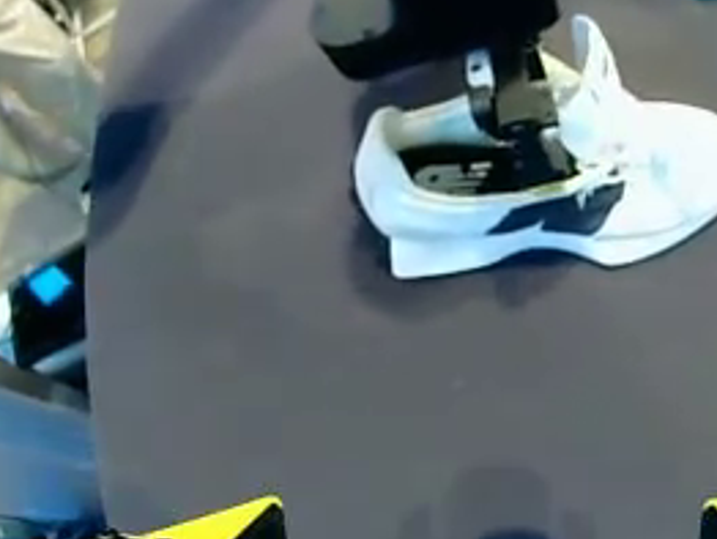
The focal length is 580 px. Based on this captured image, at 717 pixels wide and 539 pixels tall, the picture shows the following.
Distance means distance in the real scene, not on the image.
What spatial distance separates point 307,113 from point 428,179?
167mm

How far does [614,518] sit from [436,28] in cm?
31.5

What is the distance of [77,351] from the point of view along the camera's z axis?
1.013 metres

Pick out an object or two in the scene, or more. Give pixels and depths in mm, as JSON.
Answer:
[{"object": "dark grey table", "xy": [677, 367], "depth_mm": 352}]

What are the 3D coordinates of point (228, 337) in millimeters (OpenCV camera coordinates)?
(-103, 52, 443)

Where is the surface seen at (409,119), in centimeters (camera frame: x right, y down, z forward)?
(3.1, -9.9, 37.0)

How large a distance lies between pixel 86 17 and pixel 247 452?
2253 millimetres

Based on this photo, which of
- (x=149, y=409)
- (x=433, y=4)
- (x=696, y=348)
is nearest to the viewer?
(x=433, y=4)

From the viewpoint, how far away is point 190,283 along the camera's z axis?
47.1cm

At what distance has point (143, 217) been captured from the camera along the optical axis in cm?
51.1

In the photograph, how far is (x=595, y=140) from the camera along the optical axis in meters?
0.324

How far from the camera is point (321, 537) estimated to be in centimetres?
37.0

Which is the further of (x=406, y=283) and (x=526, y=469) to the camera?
(x=406, y=283)

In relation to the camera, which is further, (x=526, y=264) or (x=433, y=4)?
(x=526, y=264)

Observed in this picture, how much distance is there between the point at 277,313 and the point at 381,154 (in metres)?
0.157

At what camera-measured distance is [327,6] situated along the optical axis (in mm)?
266

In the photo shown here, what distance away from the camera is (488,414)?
374 millimetres

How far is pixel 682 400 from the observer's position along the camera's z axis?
1.124ft
